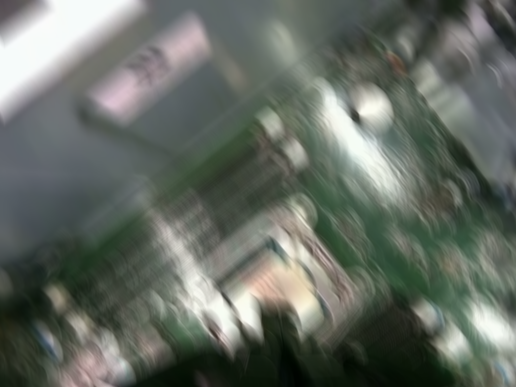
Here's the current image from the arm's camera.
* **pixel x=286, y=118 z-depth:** 0.189 m
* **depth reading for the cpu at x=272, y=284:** 0.182 m
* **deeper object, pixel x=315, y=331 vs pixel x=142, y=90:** Pixel x=315, y=331
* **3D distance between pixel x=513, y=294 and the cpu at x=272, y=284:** 0.150 m
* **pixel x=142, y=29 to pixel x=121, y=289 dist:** 0.163 m
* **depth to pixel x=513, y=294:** 0.195 m
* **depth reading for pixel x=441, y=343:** 0.176 m
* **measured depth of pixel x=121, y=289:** 0.186 m
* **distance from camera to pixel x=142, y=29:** 0.061 m
